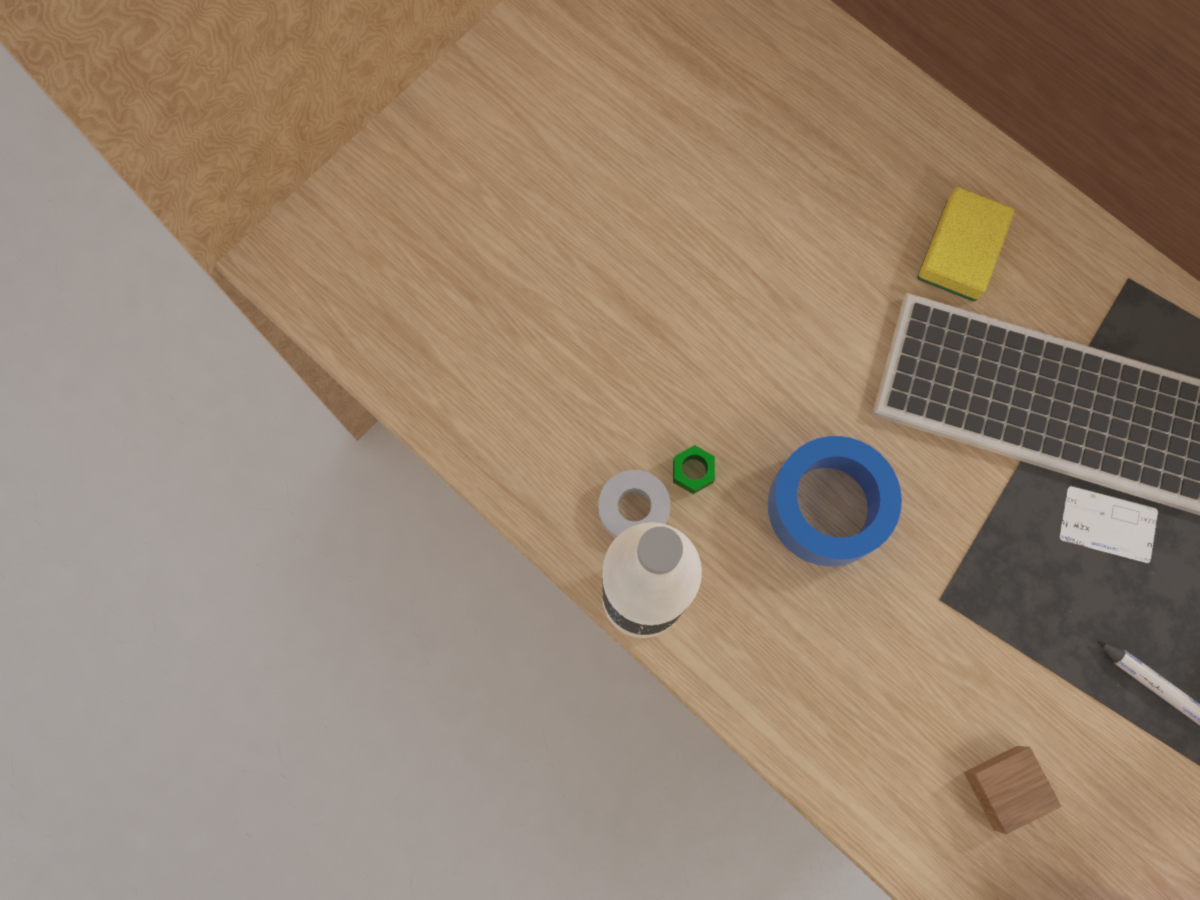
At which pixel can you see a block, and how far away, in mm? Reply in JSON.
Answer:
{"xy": [1012, 789], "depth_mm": 922}

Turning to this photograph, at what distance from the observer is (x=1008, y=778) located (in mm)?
924

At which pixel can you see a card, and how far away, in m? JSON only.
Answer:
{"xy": [1108, 524], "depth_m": 1.007}

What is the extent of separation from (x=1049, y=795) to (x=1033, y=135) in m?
0.932

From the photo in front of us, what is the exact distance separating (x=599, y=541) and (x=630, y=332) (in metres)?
0.213

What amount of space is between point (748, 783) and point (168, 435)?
3.558 ft

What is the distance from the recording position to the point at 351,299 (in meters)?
1.065

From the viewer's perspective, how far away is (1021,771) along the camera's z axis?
0.925 m

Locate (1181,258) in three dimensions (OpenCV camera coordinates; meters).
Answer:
(0.787, -0.259, 1.432)

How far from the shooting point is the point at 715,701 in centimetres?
97.0

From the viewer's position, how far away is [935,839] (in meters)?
0.941

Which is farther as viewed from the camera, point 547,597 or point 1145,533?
point 547,597

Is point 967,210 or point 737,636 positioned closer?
point 737,636

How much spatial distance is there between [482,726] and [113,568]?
644 mm

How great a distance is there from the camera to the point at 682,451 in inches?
39.61

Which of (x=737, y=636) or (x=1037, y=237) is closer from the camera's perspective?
(x=737, y=636)

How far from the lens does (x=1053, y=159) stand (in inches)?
57.67

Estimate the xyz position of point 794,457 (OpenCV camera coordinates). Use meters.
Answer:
(0.179, 0.007, 0.976)

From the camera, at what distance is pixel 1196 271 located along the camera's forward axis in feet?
4.692
